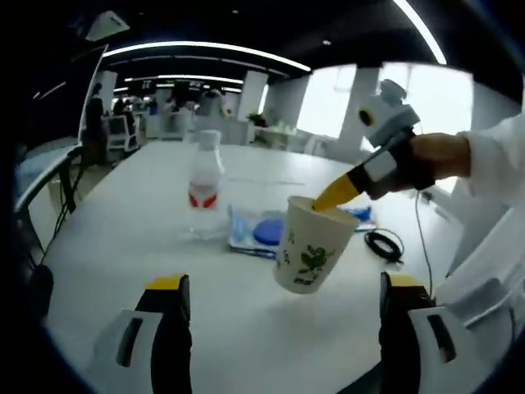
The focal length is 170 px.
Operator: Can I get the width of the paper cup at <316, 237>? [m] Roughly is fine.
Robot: roughly 0.05 m
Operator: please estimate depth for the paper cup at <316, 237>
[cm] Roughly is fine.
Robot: roughly 13 cm
